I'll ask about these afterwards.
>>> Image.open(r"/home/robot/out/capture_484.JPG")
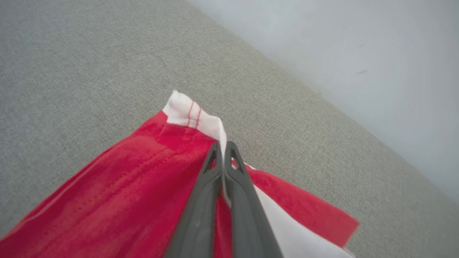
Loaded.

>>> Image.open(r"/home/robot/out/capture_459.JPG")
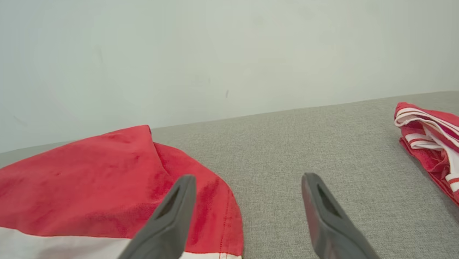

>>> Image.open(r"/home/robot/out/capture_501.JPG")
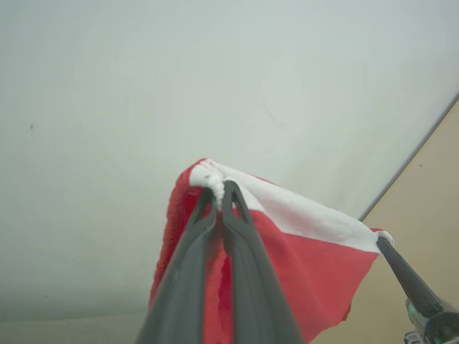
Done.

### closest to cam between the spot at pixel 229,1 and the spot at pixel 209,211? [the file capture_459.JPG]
The spot at pixel 209,211.

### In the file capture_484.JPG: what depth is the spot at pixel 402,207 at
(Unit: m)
About 0.177 m.

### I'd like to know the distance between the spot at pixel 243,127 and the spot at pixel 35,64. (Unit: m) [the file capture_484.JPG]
About 0.227 m.

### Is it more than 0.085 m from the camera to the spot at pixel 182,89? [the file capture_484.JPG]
Yes.

